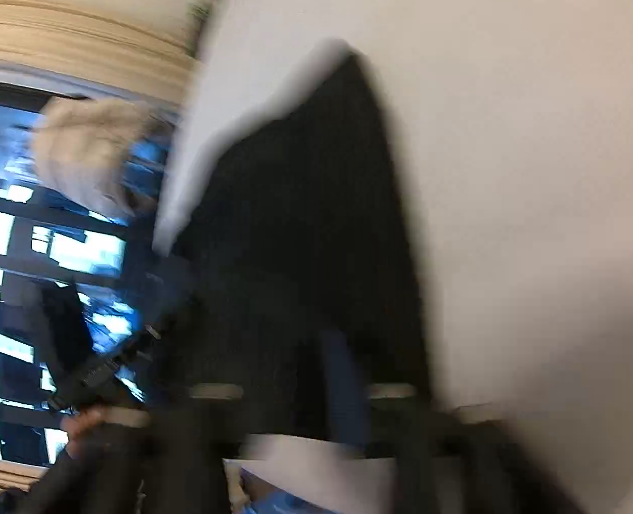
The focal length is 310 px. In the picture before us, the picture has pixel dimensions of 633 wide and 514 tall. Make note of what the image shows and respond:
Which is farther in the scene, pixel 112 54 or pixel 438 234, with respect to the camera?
pixel 112 54

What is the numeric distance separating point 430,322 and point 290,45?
316 mm

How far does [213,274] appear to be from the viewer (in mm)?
238

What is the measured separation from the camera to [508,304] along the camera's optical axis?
103mm

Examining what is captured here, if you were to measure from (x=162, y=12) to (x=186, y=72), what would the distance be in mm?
603

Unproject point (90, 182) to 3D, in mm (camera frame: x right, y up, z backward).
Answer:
(-877, 293, -946)

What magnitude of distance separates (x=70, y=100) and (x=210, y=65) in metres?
0.832

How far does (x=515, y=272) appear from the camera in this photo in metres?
0.103

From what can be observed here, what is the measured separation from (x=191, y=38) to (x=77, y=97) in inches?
40.82

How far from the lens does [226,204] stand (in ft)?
0.776

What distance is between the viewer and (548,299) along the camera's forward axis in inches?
3.58

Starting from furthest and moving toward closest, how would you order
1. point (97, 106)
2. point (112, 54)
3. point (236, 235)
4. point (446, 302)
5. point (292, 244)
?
point (112, 54)
point (97, 106)
point (236, 235)
point (292, 244)
point (446, 302)

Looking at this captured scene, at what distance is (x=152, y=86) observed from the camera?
4.414 ft

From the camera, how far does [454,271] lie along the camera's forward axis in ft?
0.407

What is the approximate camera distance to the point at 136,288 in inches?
53.02

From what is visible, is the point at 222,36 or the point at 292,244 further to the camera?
the point at 222,36

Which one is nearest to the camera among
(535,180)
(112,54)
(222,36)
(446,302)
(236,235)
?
(535,180)

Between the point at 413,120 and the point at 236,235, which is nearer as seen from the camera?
the point at 413,120

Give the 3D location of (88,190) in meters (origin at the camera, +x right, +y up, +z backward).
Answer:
(-0.903, 0.265, -0.970)

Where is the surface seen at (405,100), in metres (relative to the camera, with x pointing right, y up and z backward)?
(0.052, 0.089, -0.157)

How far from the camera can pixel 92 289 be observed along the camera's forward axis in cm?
123.3

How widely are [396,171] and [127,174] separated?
1312 mm

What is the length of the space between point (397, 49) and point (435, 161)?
0.094 metres
